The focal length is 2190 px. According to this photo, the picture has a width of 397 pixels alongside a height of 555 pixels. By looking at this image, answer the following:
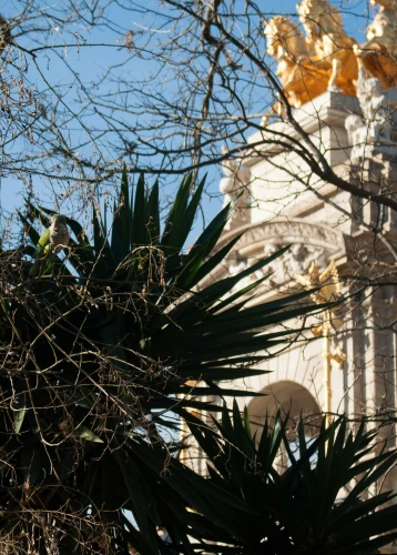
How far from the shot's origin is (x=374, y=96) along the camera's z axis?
3787 centimetres

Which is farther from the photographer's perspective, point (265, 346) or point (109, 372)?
point (265, 346)

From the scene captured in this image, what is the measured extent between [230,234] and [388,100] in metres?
4.09

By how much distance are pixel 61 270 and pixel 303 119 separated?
2707 centimetres

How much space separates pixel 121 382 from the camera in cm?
983

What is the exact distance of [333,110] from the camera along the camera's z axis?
38.4 meters

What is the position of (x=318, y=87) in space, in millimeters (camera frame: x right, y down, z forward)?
(2233, -3531, 40761)

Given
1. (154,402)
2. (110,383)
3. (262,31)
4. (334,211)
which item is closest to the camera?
(110,383)

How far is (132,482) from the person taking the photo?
38.5 feet

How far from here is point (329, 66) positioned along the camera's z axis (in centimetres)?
4025

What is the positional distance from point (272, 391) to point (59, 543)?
26315 millimetres

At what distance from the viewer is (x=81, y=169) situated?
11.1 meters

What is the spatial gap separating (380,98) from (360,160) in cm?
1737

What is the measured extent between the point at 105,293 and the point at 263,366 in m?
28.5

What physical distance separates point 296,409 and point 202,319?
27.3 m

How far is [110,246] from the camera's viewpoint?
14042 millimetres

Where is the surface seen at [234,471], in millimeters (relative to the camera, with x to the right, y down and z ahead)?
(216, 1158, 13130)

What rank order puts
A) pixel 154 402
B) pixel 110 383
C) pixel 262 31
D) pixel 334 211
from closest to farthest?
pixel 110 383, pixel 154 402, pixel 262 31, pixel 334 211

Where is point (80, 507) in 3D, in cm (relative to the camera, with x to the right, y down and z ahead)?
(-63, 122, 1162)

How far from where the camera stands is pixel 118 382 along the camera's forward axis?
10.3m

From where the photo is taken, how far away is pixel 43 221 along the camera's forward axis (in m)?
12.5

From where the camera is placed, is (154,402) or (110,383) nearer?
(110,383)
